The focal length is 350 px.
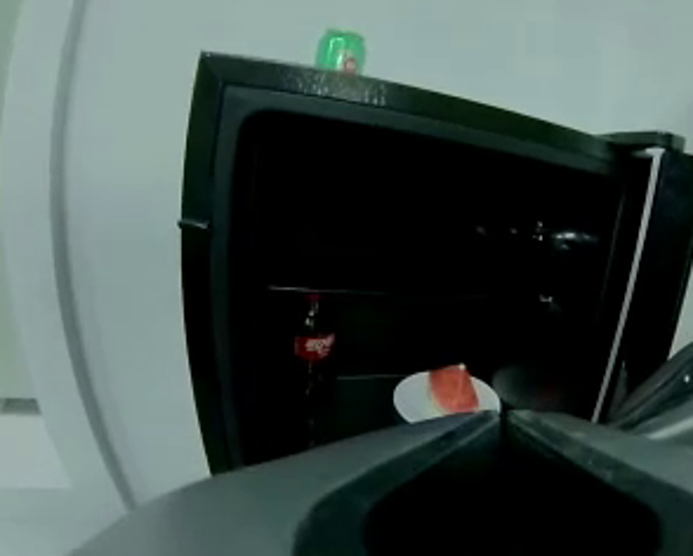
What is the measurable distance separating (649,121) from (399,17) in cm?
54.4

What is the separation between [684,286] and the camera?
0.204 m

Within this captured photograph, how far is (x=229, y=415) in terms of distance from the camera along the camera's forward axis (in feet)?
0.938

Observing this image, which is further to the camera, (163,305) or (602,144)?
(163,305)

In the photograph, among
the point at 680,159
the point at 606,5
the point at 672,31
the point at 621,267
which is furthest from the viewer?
the point at 606,5

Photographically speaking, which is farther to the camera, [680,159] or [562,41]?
[562,41]

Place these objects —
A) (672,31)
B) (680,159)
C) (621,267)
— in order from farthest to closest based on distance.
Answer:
(672,31) > (621,267) > (680,159)

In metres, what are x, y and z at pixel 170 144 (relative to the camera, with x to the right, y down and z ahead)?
(-0.279, -0.193, 0.551)

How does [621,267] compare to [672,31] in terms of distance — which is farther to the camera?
[672,31]

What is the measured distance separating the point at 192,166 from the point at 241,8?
0.445 m

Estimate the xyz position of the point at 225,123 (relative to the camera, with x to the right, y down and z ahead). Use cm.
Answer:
(-8.2, -9.4, 22.7)

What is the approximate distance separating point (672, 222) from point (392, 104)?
247 millimetres

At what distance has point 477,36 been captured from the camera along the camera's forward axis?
57.4 cm

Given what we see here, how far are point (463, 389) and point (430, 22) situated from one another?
2.080ft

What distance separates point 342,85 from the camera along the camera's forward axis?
0.721 ft

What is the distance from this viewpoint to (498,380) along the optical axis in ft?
1.573

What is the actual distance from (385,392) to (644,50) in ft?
2.785

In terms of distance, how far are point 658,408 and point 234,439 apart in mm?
294

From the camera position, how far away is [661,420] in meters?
0.091

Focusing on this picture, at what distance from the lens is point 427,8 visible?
0.550m

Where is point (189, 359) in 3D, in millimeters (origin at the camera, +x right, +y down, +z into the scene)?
(-115, 58, 272)

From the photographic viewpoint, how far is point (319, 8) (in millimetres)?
528

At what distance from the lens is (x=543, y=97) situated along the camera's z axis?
62.8 cm
